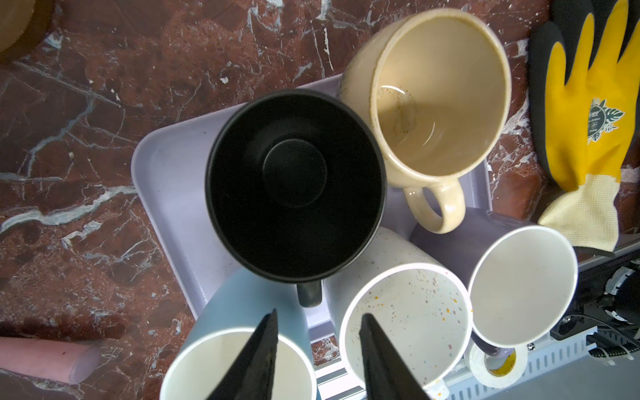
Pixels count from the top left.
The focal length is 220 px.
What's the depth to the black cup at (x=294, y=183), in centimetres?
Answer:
20.1cm
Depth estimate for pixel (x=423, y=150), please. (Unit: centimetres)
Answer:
17.2cm
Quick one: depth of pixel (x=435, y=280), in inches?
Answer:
6.6in
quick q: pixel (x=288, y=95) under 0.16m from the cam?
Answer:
yep
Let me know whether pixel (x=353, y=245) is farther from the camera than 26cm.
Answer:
nope
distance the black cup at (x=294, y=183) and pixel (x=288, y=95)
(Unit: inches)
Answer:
4.1in
